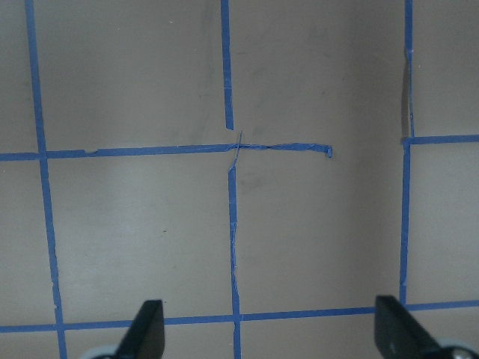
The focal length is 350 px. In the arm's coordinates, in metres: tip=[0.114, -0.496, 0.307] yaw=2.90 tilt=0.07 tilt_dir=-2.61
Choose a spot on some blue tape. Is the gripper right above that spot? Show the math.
Blue tape: at (39, 123)
Going straight down, the gripper lands at: (241, 210)
Gap right in the picture ≈ -0.257 m
Gap up in the picture ≈ 0.119 m
Picture right, in the arm's axes = (cos(yaw), sin(yaw)) = (cos(2.90), sin(2.90)) = (-0.971, 0.239)
Picture up, in the arm's axes = (-sin(yaw), cos(yaw)) = (-0.239, -0.971)
Move = gap right · picture right + gap up · picture up = -0.257 · (-0.971, 0.239) + 0.119 · (-0.239, -0.971) = (0.221, -0.177) m
Target = tip + move = (0.114, -0.496) + (0.221, -0.177) = (0.335, -0.673) m
Distance to move = √(0.221² + (-0.177)²) = 0.283 m
Lined up (within 0.02 m)? 0.283 ≥ 0.02, so no
